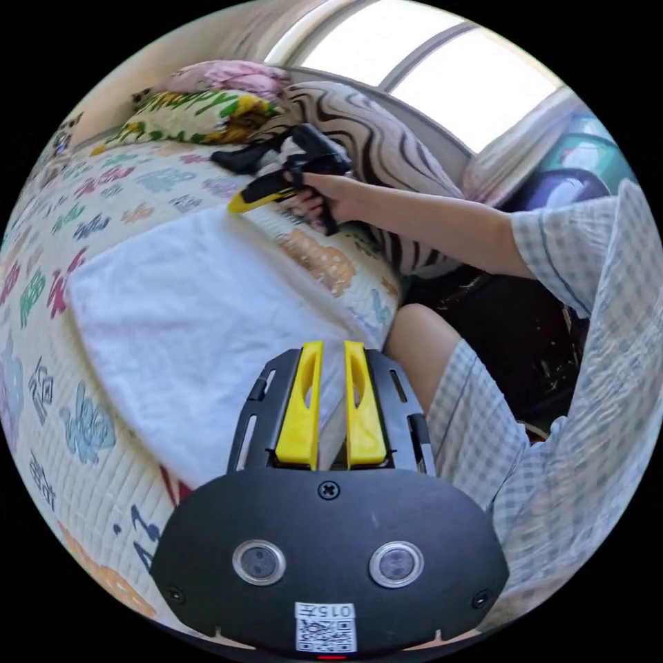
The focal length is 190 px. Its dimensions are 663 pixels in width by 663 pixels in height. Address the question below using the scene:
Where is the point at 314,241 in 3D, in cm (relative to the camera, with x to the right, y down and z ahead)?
(-3.8, -19.3, 35.2)

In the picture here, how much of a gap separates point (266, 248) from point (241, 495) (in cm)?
31.6

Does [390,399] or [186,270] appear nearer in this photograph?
[390,399]

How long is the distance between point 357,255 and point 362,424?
39.8cm

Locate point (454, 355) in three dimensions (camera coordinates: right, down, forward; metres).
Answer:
(0.189, 0.024, 0.271)

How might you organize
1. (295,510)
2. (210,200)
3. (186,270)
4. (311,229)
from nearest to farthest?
(295,510) < (186,270) < (210,200) < (311,229)

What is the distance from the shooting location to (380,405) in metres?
0.078

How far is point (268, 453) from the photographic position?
0.197 feet

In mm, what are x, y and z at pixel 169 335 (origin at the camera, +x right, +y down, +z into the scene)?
(-169, -4, 156)

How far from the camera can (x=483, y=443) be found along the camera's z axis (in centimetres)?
19.1

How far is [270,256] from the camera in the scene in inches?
10.80

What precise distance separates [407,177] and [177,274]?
474 mm

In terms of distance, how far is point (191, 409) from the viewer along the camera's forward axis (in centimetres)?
14.0

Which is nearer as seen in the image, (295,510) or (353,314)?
(295,510)

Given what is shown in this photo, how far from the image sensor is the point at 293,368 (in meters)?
0.097

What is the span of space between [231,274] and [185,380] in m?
0.147

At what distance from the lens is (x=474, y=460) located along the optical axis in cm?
18.3

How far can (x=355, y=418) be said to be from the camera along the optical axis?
74 millimetres

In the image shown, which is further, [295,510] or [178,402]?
[178,402]

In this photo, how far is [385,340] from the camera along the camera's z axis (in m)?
0.360

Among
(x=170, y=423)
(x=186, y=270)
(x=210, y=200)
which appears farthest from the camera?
(x=210, y=200)

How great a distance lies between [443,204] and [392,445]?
0.284m

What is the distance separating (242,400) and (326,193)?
29.8 centimetres
